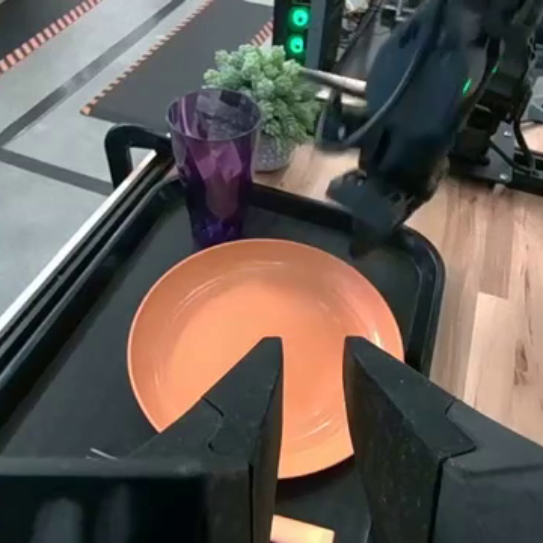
(1) how far and which way, in camera directions (left/right, up/down, forward/back), is the plate at 255,288 from the cup at 214,118? I need it in metres.
Solution: Right 0.042 m, down 0.177 m, forward 0.018 m
(2) Starting from the plate at 255,288, which way in the image do you go to reach the bushy green plant: up or down?
Solution: Up
(3) The cup wider than 0.034 m? (Y/N)
Solution: Y
